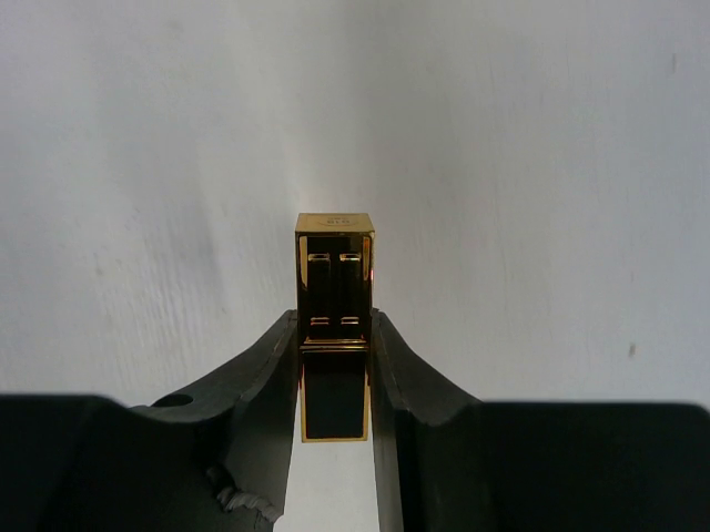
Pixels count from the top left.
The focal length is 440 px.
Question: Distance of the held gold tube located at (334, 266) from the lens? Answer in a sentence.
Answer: The held gold tube located at (334, 266) sits 12.8 cm from the camera.

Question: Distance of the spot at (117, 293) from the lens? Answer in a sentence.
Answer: The spot at (117, 293) sits 25.1 cm from the camera.

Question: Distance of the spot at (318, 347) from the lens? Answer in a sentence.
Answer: The spot at (318, 347) sits 13.1 cm from the camera.

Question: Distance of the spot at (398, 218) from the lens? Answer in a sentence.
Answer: The spot at (398, 218) sits 27.8 cm from the camera.

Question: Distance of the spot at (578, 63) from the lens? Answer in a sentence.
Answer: The spot at (578, 63) sits 28.9 cm from the camera.

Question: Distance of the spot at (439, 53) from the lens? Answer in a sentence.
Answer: The spot at (439, 53) sits 27.0 cm from the camera.

